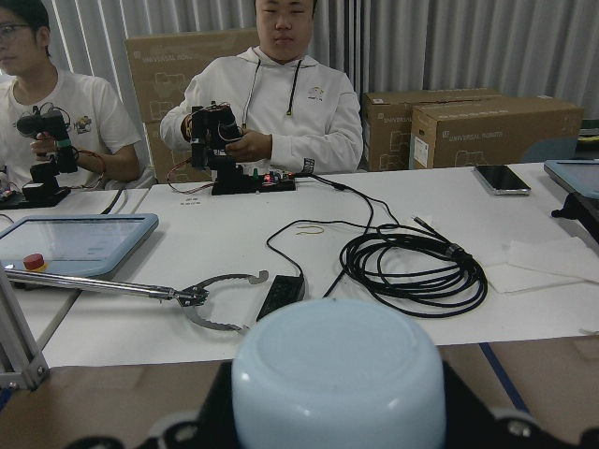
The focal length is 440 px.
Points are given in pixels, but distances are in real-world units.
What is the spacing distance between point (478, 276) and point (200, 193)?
2.104 ft

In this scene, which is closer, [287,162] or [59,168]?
[59,168]

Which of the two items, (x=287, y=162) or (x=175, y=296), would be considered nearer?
(x=175, y=296)

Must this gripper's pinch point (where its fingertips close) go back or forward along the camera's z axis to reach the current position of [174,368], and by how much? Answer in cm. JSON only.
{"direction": "forward", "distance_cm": 28.2}

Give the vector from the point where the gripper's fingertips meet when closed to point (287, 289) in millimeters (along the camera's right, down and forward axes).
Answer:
(-32, 36, 469)

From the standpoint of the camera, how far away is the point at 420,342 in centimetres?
12.1

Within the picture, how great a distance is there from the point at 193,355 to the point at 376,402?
0.501m

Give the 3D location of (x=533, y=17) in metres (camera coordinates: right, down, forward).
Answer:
(1.607, -1.434, 2.992)

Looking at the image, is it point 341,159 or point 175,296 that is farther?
point 341,159

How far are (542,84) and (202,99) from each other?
2865mm

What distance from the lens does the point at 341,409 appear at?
10.2 centimetres

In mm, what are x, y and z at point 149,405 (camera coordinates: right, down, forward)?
(-141, 168, 404)

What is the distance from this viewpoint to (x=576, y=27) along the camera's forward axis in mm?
3030

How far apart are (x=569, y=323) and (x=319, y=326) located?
1.913ft

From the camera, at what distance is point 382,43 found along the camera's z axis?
2.959 metres

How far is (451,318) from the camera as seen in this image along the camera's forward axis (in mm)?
602

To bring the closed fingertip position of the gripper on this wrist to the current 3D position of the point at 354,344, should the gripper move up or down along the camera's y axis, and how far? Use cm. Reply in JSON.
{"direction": "up", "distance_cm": 2.4}

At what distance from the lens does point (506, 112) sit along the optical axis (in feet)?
8.097

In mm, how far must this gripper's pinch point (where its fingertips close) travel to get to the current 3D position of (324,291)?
512

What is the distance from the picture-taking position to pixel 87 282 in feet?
2.123

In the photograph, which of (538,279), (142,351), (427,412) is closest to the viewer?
(427,412)

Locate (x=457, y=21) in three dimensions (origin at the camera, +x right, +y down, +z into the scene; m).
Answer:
(1.066, -1.389, 2.975)

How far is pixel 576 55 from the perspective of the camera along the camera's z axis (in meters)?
3.117

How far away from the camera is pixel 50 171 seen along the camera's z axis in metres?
1.002

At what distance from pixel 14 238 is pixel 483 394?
0.823 metres

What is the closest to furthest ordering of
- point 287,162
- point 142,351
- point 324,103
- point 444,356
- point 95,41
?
point 444,356 → point 142,351 → point 287,162 → point 324,103 → point 95,41

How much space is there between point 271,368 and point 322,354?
14 millimetres
